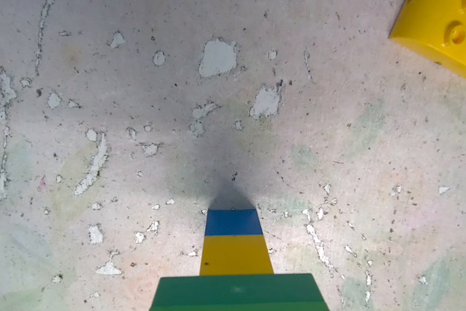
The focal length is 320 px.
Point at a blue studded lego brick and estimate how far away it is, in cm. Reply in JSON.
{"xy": [227, 222], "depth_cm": 18.3}
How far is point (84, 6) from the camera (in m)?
0.162
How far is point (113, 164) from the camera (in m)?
0.187
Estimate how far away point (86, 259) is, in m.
0.206
